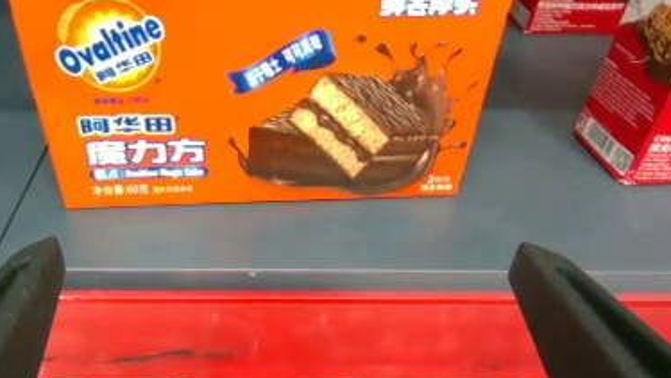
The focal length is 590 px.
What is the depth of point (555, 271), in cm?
11.1
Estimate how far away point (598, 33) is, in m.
0.402
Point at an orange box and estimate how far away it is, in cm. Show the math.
Position in the image: (254, 77)
Endpoints: (31, 81), (487, 81)
Span in pixels = 487 - 31 = 456 px
Physical span: about 17.5 cm
Depth = focal length * physical span / span in pixels = 590 * 17.5 / 456 = 22.6 cm
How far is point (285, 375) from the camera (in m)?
0.245
